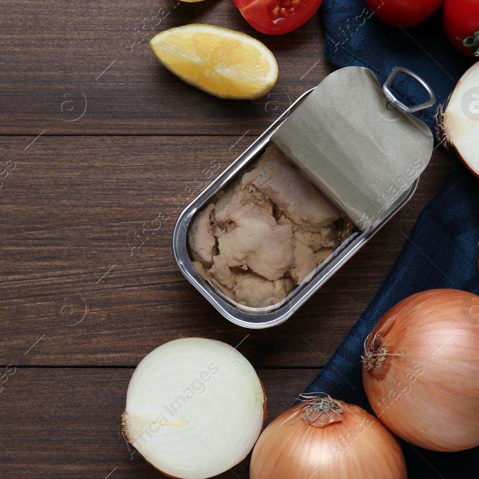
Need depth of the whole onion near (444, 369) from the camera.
~273 mm
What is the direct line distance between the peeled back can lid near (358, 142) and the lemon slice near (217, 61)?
~71 mm
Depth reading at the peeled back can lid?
~290 mm
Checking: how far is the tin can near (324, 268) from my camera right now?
~296 mm
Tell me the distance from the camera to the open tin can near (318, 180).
~294 mm
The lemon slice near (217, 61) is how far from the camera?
~312 mm
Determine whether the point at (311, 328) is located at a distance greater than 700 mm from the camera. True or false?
False
